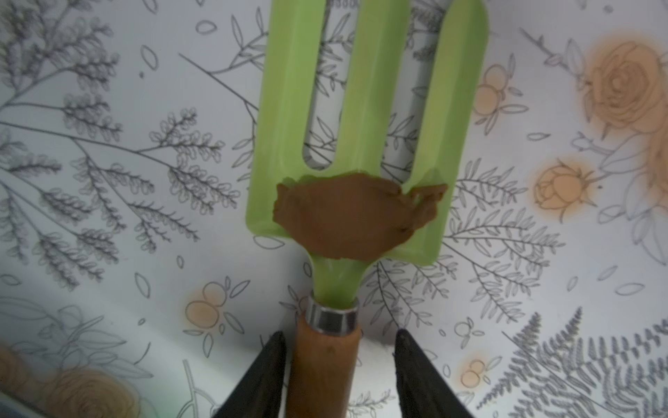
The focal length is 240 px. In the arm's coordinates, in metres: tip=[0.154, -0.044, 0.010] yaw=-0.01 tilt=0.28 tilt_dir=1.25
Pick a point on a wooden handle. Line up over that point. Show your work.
Wooden handle: at (322, 372)
Spot straight below the gripper: (337, 340)
Error right in the image ≈ -0.006 m
Error up in the image ≈ 0.003 m
Image right, in the arm's axes = (cos(yaw), sin(yaw)) = (cos(-0.01), sin(-0.01)) = (1.000, -0.010)
Image up, in the arm's axes = (-sin(yaw), cos(yaw)) = (0.010, 1.000)
Move = error right * image right + error up * image up = -0.006 * (1.000, -0.010) + 0.003 * (0.010, 1.000) = (-0.006, 0.003) m
Goal = tip + move = (0.154, -0.044) + (-0.006, 0.003) = (0.148, -0.041) m
Distance to move = sqrt((-0.006)^2 + 0.003^2) = 0.007 m
Already lined up (within 0.02 m)? 0.007 < 0.02, so yes
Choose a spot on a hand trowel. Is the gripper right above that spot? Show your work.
Hand trowel: at (365, 109)
Spot straight below the gripper: (337, 340)
Error right in the image ≈ 0.008 m
Error up in the image ≈ 0.082 m
Image right, in the arm's axes = (cos(yaw), sin(yaw)) = (cos(-0.01), sin(-0.01)) = (1.000, -0.010)
Image up, in the arm's axes = (-sin(yaw), cos(yaw)) = (0.010, 1.000)
Move = error right * image right + error up * image up = 0.008 * (1.000, -0.010) + 0.082 * (0.010, 1.000) = (0.009, 0.082) m
Goal = tip + move = (0.154, -0.044) + (0.009, 0.082) = (0.163, 0.038) m
Distance to move = sqrt(0.009^2 + 0.082^2) = 0.082 m
Lined up (within 0.02 m)? 0.082 >= 0.02, so no
